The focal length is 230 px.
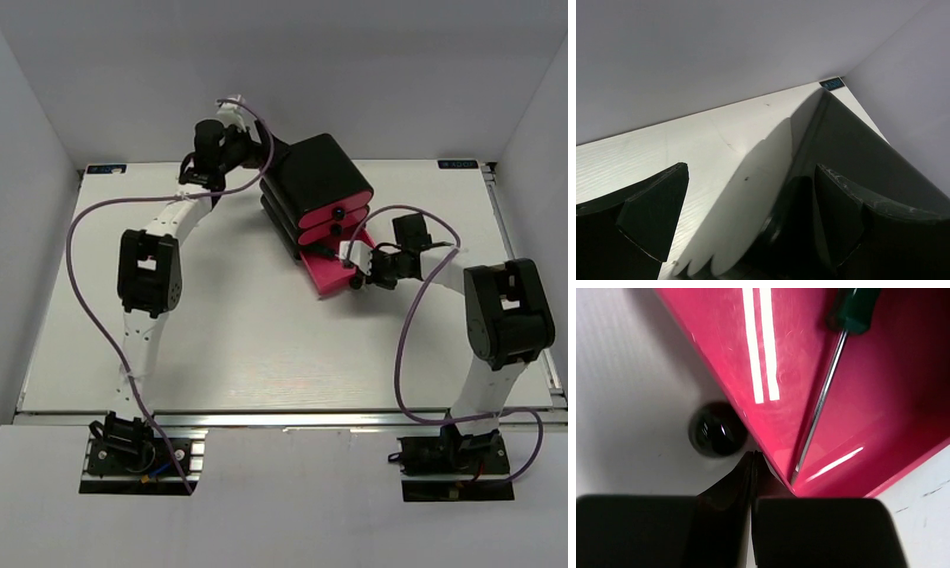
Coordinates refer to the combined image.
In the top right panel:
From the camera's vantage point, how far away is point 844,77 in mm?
709

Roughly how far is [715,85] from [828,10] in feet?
0.61

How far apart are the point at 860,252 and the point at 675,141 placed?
0.28 m

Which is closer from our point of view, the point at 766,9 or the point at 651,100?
the point at 766,9

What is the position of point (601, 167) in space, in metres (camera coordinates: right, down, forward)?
(-0.178, 0.029, 0.257)

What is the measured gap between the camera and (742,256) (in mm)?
104

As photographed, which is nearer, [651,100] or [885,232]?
[885,232]

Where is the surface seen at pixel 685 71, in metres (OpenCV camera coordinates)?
(-0.081, -0.079, 0.254)

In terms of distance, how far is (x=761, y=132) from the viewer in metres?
0.40

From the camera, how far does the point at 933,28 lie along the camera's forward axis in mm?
529

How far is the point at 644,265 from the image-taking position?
3.71 inches

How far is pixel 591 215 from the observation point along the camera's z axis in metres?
0.07

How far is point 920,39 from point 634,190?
69.2 centimetres

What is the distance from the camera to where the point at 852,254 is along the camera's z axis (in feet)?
0.28

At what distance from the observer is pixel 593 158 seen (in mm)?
257

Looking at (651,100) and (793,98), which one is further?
(793,98)

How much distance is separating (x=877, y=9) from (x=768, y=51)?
0.24 meters
